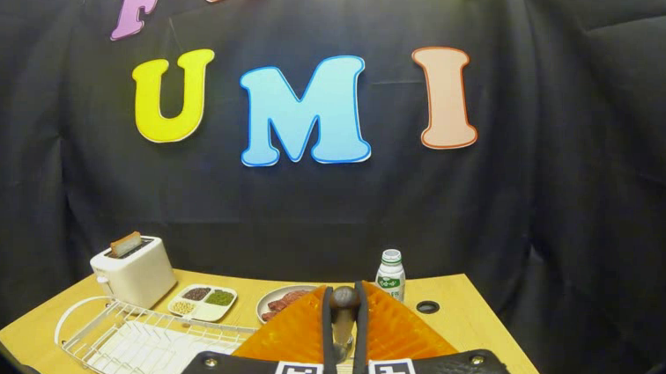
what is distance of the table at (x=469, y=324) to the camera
49.5 cm
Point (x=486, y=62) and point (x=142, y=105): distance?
102.0 cm
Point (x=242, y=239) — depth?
76.8 cm
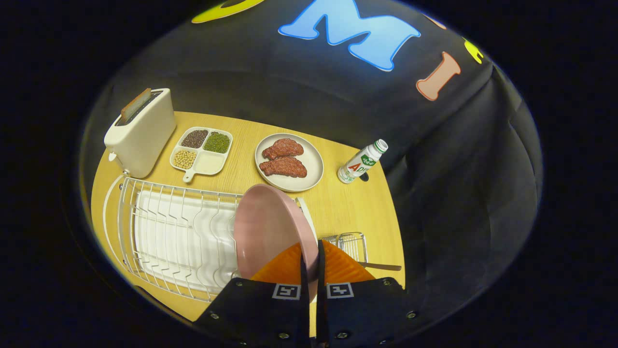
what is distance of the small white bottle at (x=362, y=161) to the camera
41.4 cm
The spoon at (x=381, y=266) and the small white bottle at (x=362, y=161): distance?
30.3 cm
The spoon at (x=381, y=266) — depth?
24.9 cm
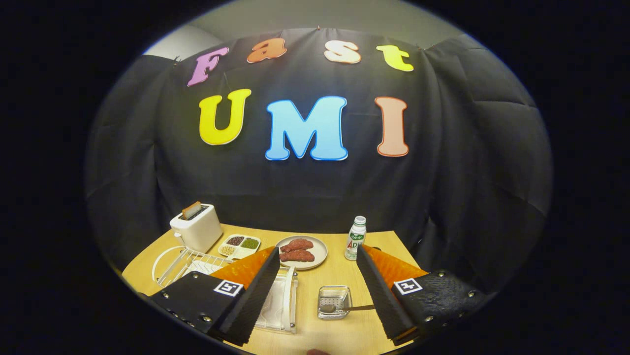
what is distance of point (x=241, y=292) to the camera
6.2 cm
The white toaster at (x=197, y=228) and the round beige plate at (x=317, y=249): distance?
46.7 cm
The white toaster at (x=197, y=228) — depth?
43.8 cm
